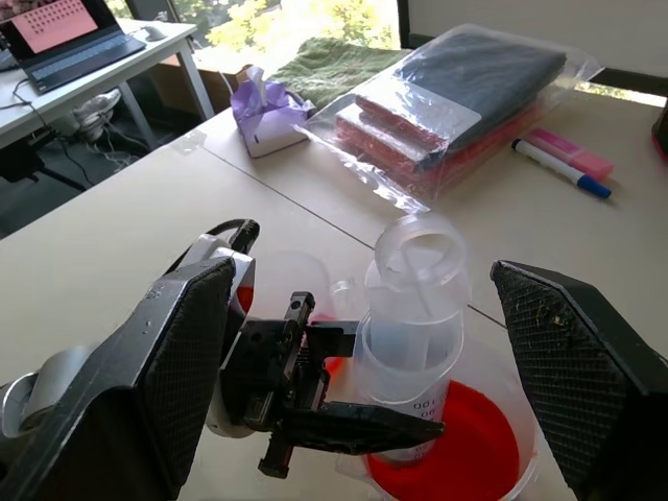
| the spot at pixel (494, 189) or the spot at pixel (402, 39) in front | The spot at pixel (494, 189) |
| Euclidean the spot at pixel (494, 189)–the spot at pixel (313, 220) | 20.5 cm |
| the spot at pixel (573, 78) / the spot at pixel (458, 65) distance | 14.1 cm |
